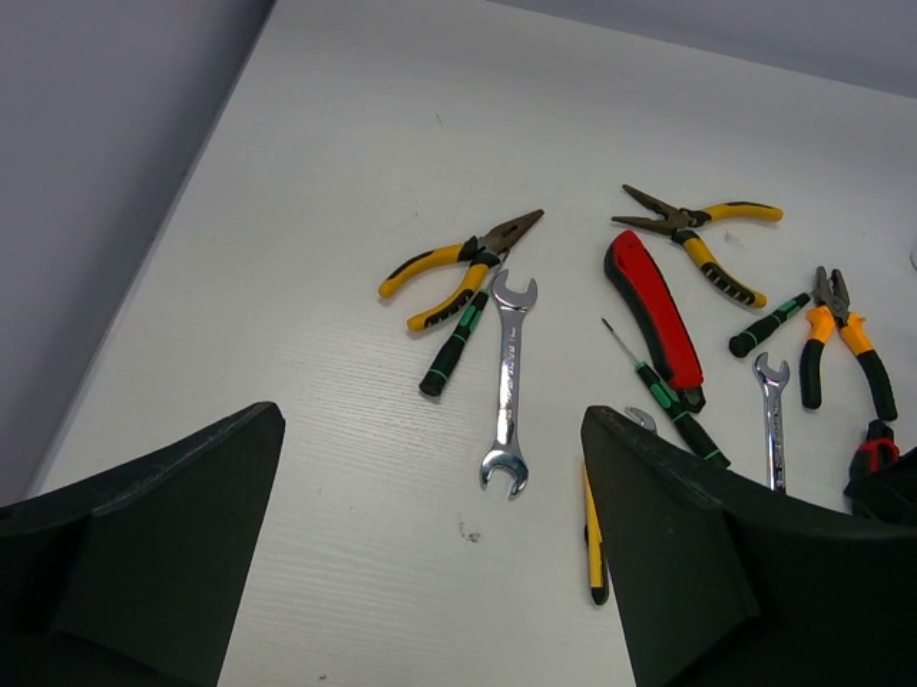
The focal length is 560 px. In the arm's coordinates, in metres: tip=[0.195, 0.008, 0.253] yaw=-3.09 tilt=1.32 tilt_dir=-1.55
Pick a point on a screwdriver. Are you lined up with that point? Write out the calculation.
Screwdriver: at (689, 428)
Spot straight below the gripper: (403, 535)
Gap right in the picture ≈ 0.207 m
Gap up in the picture ≈ 0.075 m
Picture right, in the arm's axes = (cos(yaw), sin(yaw)) = (cos(-3.09), sin(-3.09)) = (-0.999, -0.052)
Picture up, in the arm's axes = (-sin(yaw), cos(yaw)) = (0.052, -0.999)
Move = gap right × picture right + gap up × picture up = 0.207 × (-0.999, -0.052) + 0.075 × (0.052, -0.999) = (-0.203, -0.086) m
Target = tip + move = (0.195, 0.008) + (-0.203, -0.086) = (-0.008, -0.078) m
Distance to move = √((-0.203)² + (-0.086)²) = 0.220 m
Lined up (within 0.02 m)? 0.220 ≥ 0.02, so no
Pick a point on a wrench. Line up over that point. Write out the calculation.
Wrench: at (505, 457)
Spot straight below the gripper: (403, 535)
Gap right in the picture ≈ 0.070 m
Gap up in the picture ≈ 0.053 m
Picture right, in the arm's axes = (cos(yaw), sin(yaw)) = (cos(-3.09), sin(-3.09)) = (-0.999, -0.052)
Picture up, in the arm's axes = (-sin(yaw), cos(yaw)) = (0.052, -0.999)
Move = gap right × picture right + gap up × picture up = 0.070 × (-0.999, -0.052) + 0.053 × (0.052, -0.999) = (-0.067, -0.057) m
Target = tip + move = (0.195, 0.008) + (-0.067, -0.057) = (0.128, -0.049) m
Distance to move = √((-0.067)² + (-0.057)²) = 0.088 m
Lined up to begin with (within 0.02 m)? 0.088 ≥ 0.02, so no
